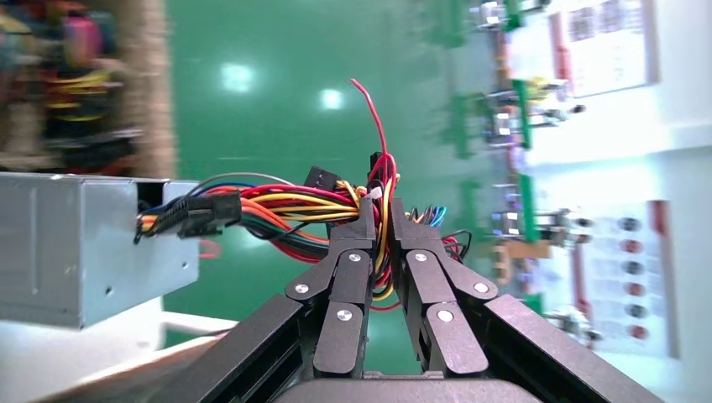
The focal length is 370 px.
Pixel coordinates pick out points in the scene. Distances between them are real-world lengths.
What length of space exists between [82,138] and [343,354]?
0.262 meters

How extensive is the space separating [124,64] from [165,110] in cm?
4.2

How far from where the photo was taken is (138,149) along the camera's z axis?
0.918ft

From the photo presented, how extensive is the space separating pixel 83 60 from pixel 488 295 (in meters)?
0.288

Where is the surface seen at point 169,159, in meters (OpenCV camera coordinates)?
(-0.152, -0.037, 0.294)

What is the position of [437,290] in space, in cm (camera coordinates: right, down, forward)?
(2.1, 2.3, 9.8)

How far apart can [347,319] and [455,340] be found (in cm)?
2.6

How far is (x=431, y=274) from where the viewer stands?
0.348 feet

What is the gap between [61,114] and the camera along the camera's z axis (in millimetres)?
249

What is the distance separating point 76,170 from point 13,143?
3.6 cm

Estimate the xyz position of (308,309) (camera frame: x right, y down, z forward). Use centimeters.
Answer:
(-1.3, 2.8, 9.8)

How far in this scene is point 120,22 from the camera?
0.269 metres

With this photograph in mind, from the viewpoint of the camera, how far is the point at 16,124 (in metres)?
0.230

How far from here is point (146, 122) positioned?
28.5 cm

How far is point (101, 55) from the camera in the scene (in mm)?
255

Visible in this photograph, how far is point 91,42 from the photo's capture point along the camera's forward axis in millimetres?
246

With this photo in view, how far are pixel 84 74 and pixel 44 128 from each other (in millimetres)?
45

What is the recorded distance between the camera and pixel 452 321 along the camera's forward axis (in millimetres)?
87
